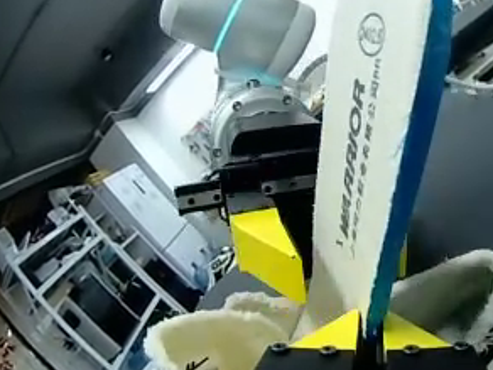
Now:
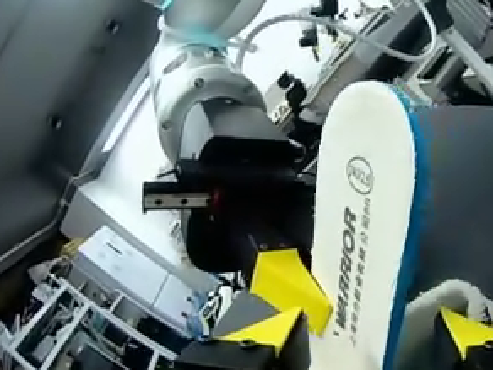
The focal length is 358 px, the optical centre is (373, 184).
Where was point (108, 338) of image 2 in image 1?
[114, 273]
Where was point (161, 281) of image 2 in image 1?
[178, 228]
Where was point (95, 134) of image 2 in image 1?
[142, 73]
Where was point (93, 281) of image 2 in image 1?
[111, 214]
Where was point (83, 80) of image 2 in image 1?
[140, 19]
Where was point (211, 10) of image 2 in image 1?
moved
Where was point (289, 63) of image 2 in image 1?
hidden
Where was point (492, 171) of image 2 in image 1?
out of view
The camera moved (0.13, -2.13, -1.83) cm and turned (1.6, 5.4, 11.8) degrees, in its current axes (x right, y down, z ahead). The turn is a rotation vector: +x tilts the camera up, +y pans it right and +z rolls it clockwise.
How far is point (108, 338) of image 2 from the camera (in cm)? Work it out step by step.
Same point in image 1: (114, 273)
Lens distortion: too large to triangulate
Estimated depth ≈ 263.4 cm
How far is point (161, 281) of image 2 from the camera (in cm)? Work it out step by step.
Same point in image 1: (178, 228)
Lens distortion: too large to triangulate
Estimated depth ≈ 375.5 cm
